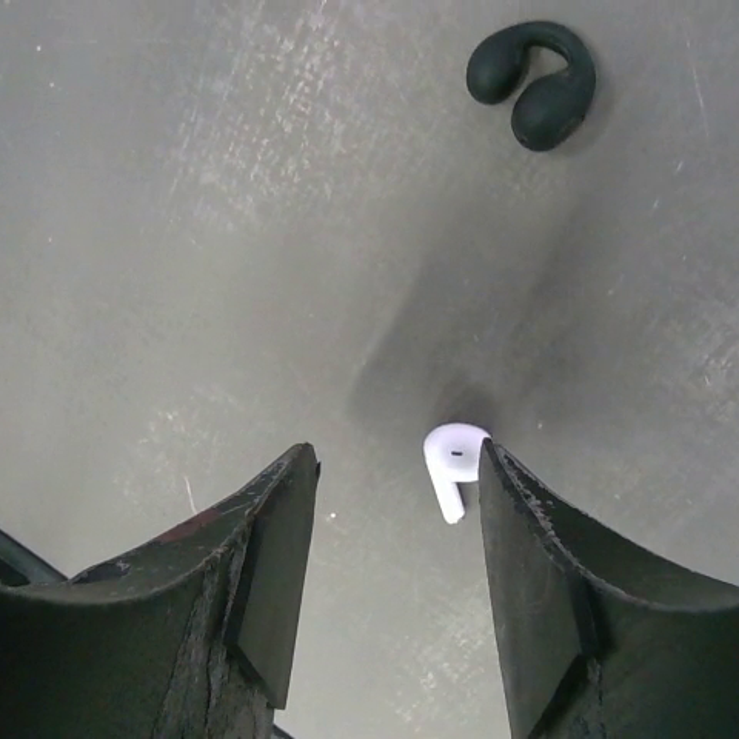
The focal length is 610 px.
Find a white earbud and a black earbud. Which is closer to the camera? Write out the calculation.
White earbud: at (451, 447), depth ≈ 15.7 cm
Black earbud: at (551, 107), depth ≈ 12.0 cm
Depths: 12.0 < 15.7
Closer: black earbud
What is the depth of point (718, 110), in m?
0.12
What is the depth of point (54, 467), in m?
0.21
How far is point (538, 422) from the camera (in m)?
0.16
